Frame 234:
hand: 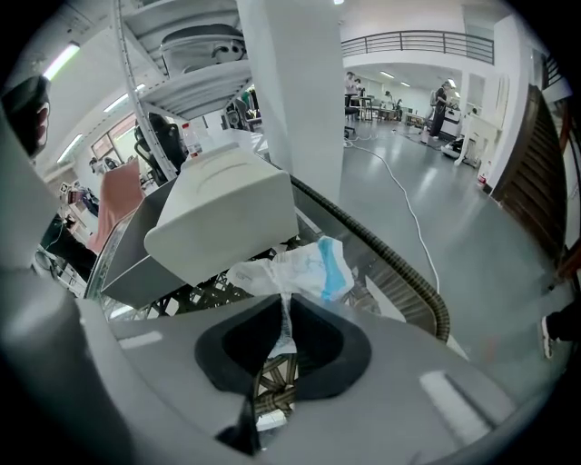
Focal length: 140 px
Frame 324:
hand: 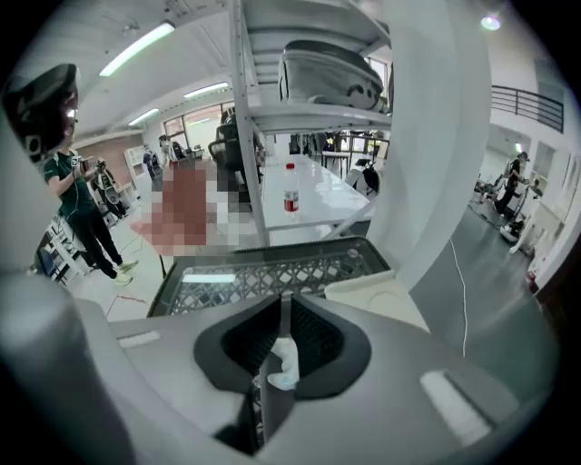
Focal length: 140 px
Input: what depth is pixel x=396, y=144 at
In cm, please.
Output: Estimated at 27.4 cm.
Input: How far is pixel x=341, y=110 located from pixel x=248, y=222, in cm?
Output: 165.9 cm or so.
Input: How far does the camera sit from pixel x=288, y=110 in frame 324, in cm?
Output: Somewhere near 36.5 cm.
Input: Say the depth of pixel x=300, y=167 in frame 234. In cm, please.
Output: The camera is 45.9 cm from pixel x=300, y=167 in frame 234.
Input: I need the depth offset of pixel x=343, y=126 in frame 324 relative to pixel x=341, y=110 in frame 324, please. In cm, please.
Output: It's 23.2 cm deeper.
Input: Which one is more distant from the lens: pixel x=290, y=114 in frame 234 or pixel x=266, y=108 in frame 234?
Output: That would be pixel x=266, y=108 in frame 234.
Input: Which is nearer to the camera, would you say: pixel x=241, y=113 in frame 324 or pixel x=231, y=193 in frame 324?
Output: The closer one is pixel x=241, y=113 in frame 324.
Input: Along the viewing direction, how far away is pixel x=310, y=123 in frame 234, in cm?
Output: 36.8 cm from the camera.
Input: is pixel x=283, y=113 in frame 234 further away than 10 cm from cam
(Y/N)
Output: Y
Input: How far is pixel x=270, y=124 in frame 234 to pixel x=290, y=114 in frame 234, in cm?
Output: Around 12.3 cm, point to point.
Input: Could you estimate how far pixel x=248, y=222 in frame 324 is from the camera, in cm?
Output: Roughly 183.2 cm from the viewpoint.
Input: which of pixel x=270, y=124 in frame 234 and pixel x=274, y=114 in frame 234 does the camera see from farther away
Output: I'd go with pixel x=270, y=124 in frame 234.
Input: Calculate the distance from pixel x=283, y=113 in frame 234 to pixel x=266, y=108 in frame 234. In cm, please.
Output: Straight line: 11.6 cm.
